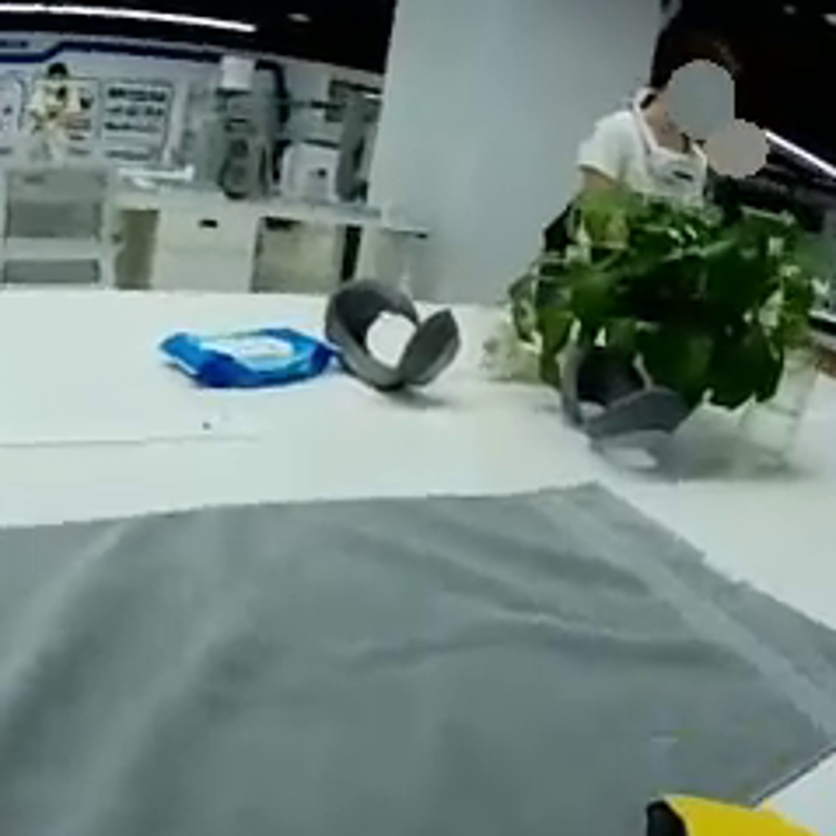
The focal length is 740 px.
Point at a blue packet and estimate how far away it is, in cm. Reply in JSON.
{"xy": [267, 355], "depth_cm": 79.5}
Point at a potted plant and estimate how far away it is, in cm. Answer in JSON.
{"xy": [687, 302], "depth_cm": 72.4}
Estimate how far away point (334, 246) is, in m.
4.54
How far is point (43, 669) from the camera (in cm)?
32.8
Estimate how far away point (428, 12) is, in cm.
352.8
